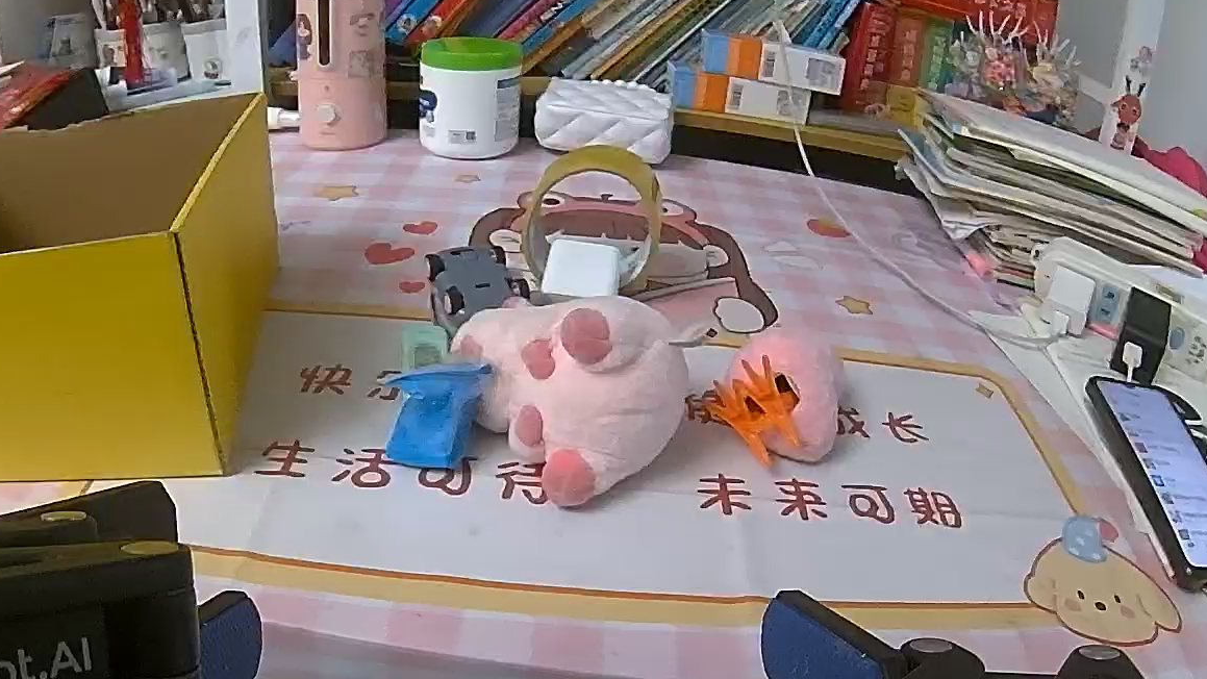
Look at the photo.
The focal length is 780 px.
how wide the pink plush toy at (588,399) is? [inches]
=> 3.6 in.
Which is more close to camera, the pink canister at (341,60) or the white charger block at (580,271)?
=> The white charger block.
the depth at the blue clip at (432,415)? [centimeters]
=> 33.5 cm.
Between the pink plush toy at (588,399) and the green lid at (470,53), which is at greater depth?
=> The green lid.
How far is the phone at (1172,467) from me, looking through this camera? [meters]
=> 0.329 m.
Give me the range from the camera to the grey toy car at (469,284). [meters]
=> 0.398 m.
